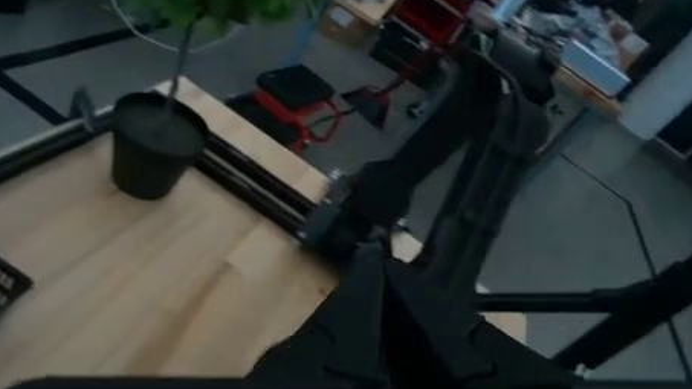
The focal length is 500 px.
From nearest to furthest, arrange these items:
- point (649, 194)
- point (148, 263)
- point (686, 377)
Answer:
point (148, 263)
point (686, 377)
point (649, 194)

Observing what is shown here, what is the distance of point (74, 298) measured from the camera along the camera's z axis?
0.495m

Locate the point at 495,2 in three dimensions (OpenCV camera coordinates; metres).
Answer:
(0.651, -0.838, 2.158)

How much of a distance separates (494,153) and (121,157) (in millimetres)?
436

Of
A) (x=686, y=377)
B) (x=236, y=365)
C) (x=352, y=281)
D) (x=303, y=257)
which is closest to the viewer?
(x=352, y=281)

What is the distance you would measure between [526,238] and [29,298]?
295.1 centimetres

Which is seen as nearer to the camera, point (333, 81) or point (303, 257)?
point (303, 257)

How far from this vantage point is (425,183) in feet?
9.724

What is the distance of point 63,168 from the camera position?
60.4 cm

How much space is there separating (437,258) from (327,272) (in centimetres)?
34.4

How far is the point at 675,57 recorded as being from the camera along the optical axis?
4.794 m

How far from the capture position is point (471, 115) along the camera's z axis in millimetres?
505

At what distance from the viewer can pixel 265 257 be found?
0.673 m

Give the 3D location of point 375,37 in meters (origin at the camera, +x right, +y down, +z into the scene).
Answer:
(0.217, -1.184, 3.737)

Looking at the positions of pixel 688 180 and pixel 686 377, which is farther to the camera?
pixel 688 180

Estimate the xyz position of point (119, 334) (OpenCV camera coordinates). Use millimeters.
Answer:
(-228, 142, 493)

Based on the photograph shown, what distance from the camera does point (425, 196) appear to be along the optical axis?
9.449 ft

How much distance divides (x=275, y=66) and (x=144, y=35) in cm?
79.0

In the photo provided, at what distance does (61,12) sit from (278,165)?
2.050 meters

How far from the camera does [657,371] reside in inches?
106.84

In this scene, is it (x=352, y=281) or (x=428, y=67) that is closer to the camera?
(x=352, y=281)

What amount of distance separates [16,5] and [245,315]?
2.177m

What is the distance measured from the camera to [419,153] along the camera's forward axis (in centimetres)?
57.4
